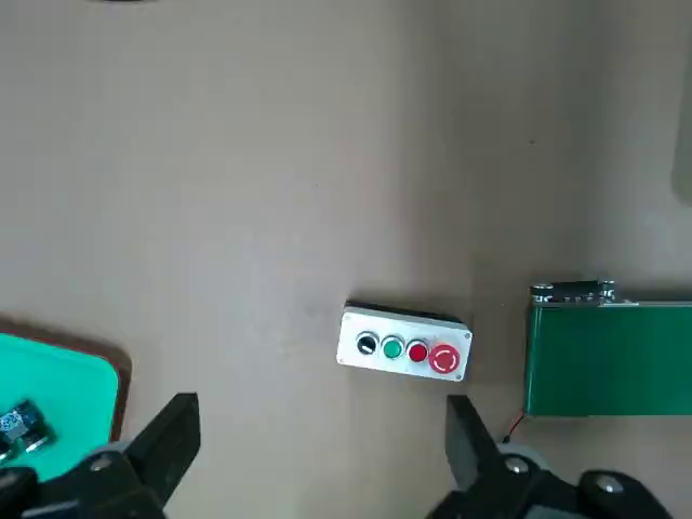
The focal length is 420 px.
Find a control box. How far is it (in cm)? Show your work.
Location: (385, 340)
Endpoints: (340, 332), (469, 351)
Size in pixels = sqrt((469 - 340)**2 + (351 - 332)**2) = 130 px
Actual size ~ 16.9 cm
Distance from the camera = focal length * actual size / size in pixels = 420 * 16.9 / 130 = 54.6 cm
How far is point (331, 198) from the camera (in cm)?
58.5
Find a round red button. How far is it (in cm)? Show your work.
Location: (443, 359)
Endpoints: (429, 358), (458, 358)
Size in pixels = 458 - 429 = 29 px
Actual size ~ 3.7 cm
Distance from the camera = focal length * actual size / size in pixels = 420 * 3.7 / 29 = 53.6 cm
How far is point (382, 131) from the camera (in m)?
0.569
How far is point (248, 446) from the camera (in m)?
0.645
